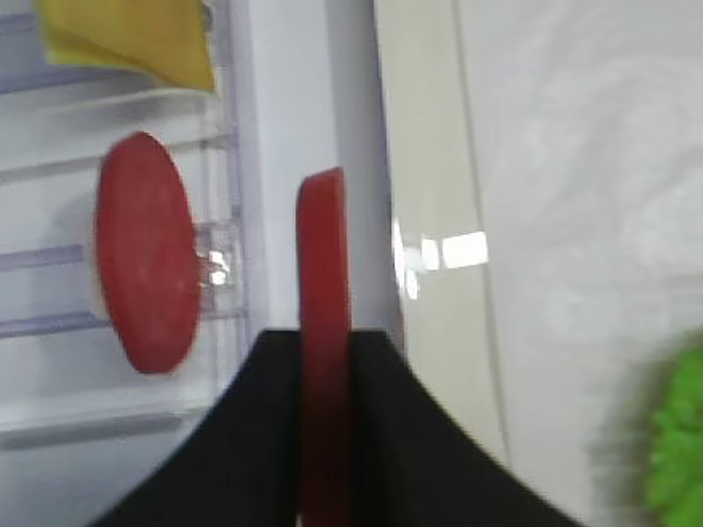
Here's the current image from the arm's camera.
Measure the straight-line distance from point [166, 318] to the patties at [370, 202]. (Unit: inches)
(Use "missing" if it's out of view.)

missing

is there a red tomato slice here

yes

